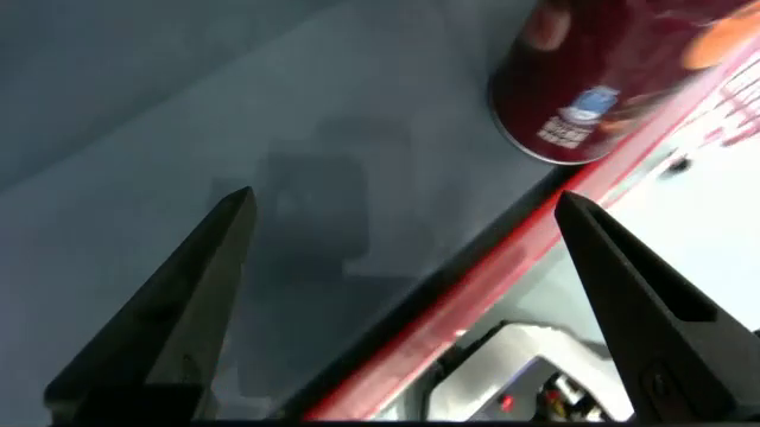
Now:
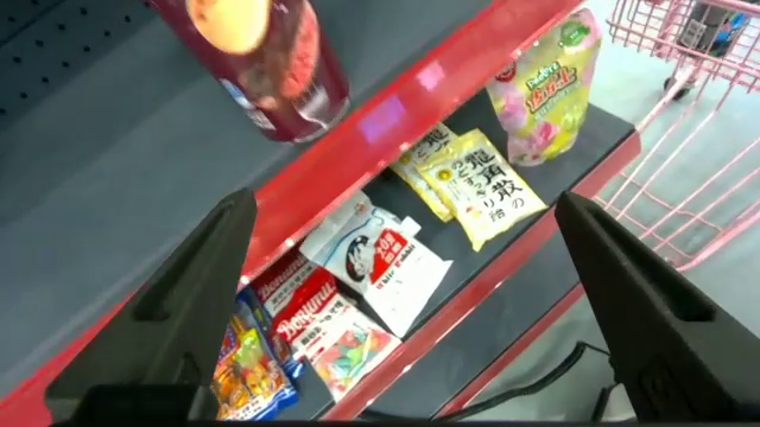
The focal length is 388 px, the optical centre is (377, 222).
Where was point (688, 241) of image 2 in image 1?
hidden
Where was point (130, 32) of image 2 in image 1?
out of view
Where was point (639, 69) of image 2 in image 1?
hidden
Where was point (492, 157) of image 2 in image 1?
hidden
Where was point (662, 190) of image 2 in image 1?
hidden
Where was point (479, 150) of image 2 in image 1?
hidden
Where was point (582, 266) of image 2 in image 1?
on the gripper
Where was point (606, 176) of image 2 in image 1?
hidden
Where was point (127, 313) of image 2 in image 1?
on the gripper
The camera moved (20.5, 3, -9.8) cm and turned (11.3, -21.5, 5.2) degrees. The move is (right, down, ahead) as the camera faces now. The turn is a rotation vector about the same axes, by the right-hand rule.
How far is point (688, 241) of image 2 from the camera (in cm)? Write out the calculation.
Match in image 1: hidden, so can't triangulate
Depth by eye ~ 92.6 cm
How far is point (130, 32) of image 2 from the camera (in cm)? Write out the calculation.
Match in image 1: out of view, so can't triangulate
Depth by eye ~ 39.0 cm
